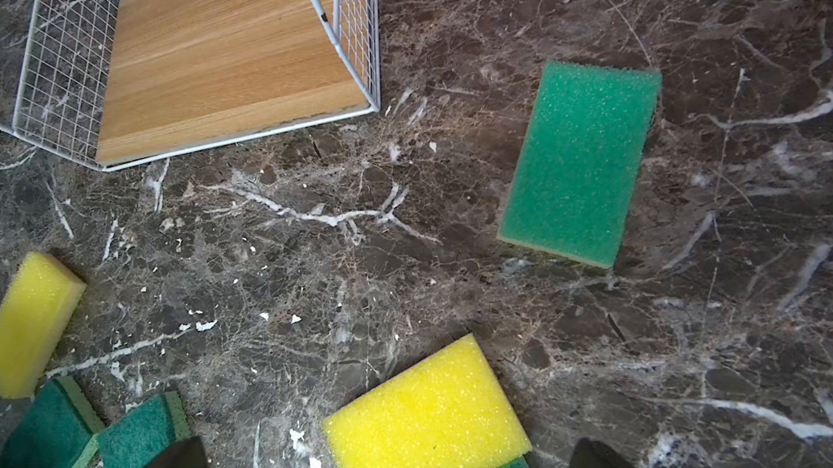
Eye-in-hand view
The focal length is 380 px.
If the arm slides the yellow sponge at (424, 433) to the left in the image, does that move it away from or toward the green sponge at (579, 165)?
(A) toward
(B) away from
(B)

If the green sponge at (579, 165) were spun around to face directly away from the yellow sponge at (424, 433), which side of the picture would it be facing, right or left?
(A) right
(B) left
(A)

